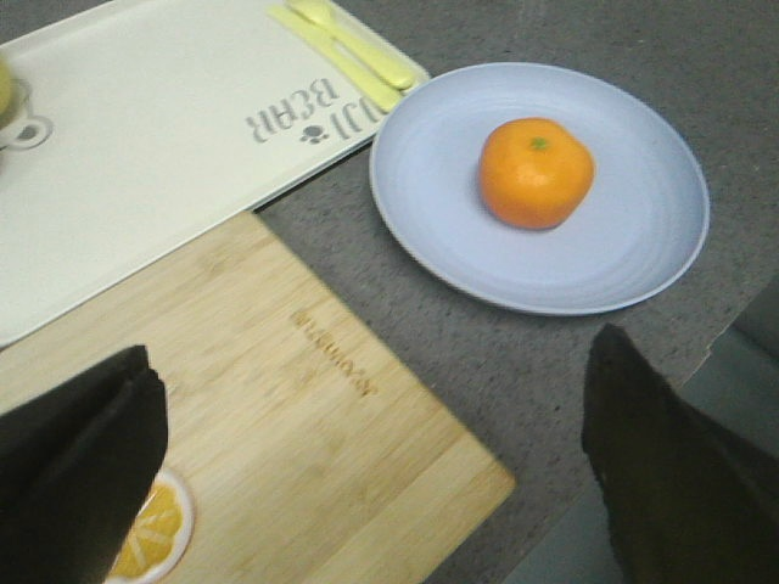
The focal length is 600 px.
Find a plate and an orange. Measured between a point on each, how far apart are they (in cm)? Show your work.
Plate: pixel (634, 236), depth ≈ 39.6 cm
Orange: pixel (537, 170), depth ≈ 36.3 cm
Offset in the image plane ≈ 8.1 cm
Depth offset = 39.6 − 36.3 = 3.3 cm
Distance = √(offset in the image plane² + depth offset²) = √(8.1² + 3.3²) = 8.7 cm
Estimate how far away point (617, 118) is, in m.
0.442
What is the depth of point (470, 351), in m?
0.353
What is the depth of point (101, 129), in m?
0.452
